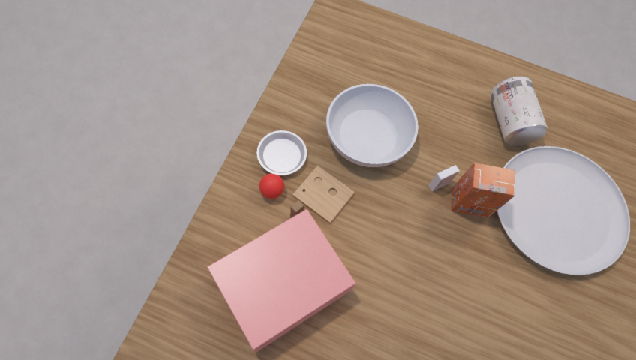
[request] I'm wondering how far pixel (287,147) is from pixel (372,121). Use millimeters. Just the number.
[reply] 166
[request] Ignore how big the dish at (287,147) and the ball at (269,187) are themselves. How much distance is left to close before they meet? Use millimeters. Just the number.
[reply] 5
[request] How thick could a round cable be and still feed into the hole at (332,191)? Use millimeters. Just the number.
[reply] 14
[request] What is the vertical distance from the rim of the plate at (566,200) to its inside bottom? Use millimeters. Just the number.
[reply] 16
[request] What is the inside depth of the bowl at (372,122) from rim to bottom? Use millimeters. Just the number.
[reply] 42
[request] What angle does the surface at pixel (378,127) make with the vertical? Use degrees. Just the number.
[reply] 90
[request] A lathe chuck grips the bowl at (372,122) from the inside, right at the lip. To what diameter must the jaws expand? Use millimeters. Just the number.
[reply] 153
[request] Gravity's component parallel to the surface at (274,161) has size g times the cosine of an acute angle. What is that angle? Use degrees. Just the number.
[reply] 90
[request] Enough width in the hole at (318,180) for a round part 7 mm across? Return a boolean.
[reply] true
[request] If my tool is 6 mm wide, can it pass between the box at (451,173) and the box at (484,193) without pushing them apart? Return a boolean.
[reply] true
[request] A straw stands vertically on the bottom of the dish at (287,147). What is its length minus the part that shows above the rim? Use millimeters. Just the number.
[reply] 12
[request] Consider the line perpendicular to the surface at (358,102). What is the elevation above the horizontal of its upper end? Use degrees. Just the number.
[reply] 44
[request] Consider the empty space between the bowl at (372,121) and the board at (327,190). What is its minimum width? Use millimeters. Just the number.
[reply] 39
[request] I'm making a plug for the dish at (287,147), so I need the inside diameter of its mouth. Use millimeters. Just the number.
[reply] 80
